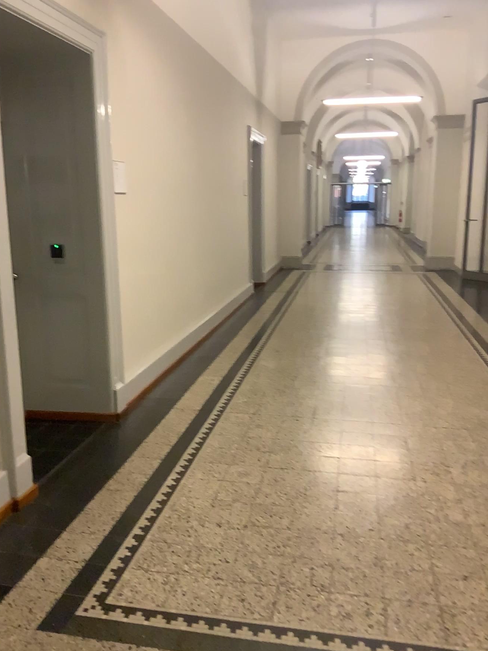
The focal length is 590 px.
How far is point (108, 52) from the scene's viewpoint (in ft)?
12.3

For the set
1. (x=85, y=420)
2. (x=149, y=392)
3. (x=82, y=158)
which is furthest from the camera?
(x=149, y=392)

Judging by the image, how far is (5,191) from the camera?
381 cm

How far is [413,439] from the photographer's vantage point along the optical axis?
3.71m

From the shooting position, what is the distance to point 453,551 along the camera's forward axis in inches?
101

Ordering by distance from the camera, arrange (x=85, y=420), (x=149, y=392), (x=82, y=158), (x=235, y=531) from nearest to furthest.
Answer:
(x=235, y=531) < (x=82, y=158) < (x=85, y=420) < (x=149, y=392)

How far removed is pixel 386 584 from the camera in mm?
2339

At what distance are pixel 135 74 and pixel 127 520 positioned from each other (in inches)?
123

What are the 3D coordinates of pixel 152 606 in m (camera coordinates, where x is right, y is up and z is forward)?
(-0.34, -1.04, 2.21)

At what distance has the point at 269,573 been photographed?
2401 mm

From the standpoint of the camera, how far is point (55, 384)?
406cm

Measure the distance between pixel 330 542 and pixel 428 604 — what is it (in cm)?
50

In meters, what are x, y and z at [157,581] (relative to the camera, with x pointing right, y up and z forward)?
(-0.34, -1.00, 2.35)

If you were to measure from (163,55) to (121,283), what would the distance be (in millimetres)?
2055

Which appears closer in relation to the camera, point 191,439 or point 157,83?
point 191,439

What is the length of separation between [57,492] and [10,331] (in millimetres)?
882

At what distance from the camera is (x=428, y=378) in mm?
4865

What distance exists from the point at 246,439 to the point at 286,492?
27.7 inches

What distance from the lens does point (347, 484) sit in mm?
3138

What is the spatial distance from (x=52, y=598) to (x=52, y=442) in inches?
59.1

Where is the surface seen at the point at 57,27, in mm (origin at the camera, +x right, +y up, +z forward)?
(-975, 1559, 3039)

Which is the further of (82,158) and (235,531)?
(82,158)

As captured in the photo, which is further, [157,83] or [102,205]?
[157,83]
